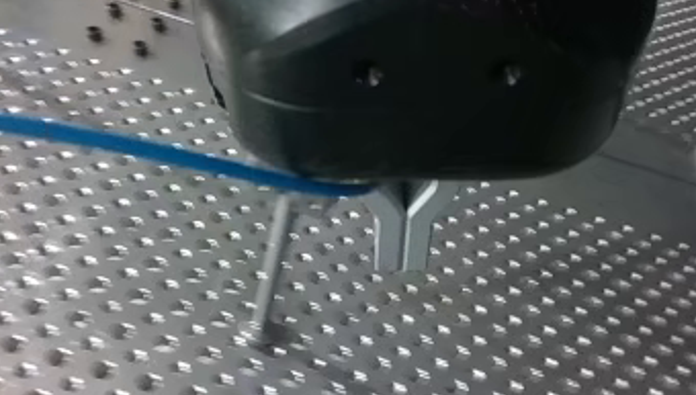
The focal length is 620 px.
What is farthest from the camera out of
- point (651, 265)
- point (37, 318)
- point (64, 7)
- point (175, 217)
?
point (64, 7)

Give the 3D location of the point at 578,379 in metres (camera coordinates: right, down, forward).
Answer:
(0.121, 0.095, 0.323)

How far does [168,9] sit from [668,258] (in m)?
0.381

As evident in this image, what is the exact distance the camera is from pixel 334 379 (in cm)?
29.3

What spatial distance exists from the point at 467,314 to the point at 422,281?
0.030 m

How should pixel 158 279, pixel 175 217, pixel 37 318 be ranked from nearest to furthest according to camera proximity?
pixel 37 318, pixel 158 279, pixel 175 217

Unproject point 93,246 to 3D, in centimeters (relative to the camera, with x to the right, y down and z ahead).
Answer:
(-12.6, 2.4, 31.1)

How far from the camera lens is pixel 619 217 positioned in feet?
1.369

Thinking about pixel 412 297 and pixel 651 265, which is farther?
pixel 651 265

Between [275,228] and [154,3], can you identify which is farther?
[154,3]

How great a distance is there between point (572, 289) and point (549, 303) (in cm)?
2.0

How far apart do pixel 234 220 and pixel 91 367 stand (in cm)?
10.6

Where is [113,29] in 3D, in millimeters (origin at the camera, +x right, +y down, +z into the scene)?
(-157, -112, 423)

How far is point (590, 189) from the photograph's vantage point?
1.415 ft

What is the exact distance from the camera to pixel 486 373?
0.314m

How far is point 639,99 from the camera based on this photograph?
0.523 m

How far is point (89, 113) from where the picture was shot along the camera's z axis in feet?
1.211

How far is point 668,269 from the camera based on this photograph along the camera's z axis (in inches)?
15.57

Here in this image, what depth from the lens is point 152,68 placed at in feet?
1.336

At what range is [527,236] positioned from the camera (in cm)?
38.7

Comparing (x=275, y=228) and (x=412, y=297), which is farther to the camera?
(x=412, y=297)

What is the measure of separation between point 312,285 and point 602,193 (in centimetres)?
22.8

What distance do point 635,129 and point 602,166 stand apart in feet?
0.218
